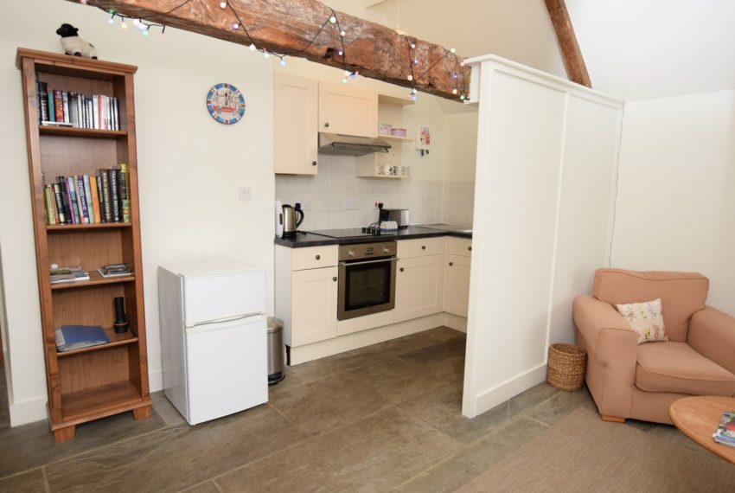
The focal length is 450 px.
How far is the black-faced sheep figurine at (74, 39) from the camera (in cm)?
229.9
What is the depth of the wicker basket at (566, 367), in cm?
313.1
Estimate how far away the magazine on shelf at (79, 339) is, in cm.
248.8
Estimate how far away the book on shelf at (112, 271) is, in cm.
259.3
